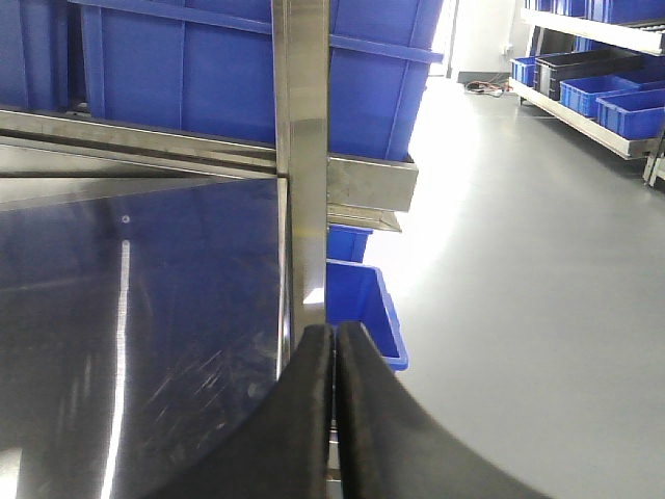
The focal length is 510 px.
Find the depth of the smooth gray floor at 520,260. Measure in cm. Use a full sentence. Looking through the camera, the smooth gray floor at 520,260 is about 209.5 cm away.
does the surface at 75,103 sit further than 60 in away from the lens no
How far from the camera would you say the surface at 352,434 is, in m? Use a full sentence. Along the camera's viewing axis, the surface at 352,434 is 0.078 m out.
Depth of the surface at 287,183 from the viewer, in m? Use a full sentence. The surface at 287,183 is at a depth of 0.640 m.
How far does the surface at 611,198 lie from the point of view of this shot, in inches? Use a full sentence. In this image, the depth of the surface at 611,198 is roughly 105.3 in.
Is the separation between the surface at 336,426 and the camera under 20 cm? yes
